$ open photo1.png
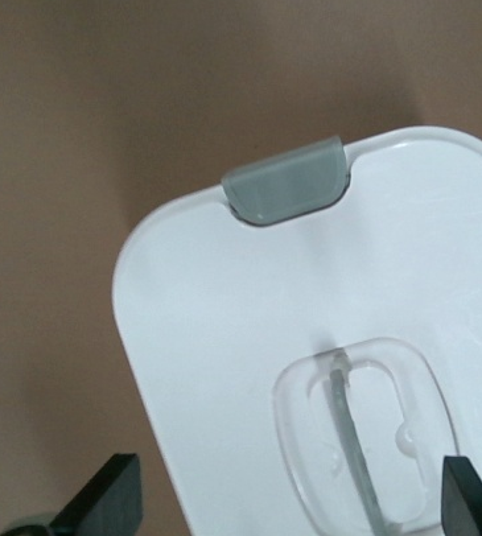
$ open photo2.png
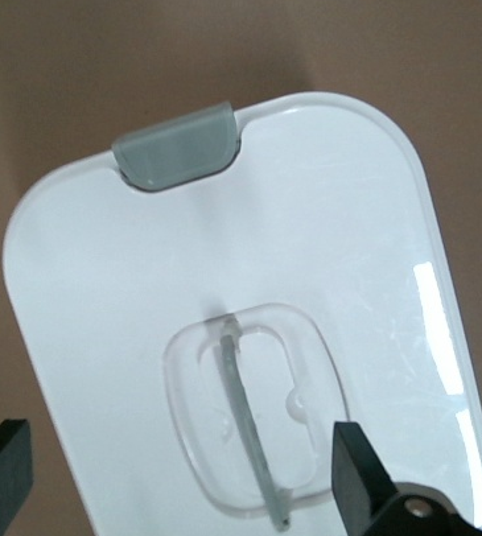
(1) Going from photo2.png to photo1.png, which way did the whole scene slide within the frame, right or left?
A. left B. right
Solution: B.
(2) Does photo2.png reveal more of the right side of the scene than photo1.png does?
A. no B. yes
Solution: B.
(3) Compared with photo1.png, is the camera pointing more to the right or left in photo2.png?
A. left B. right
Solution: B.
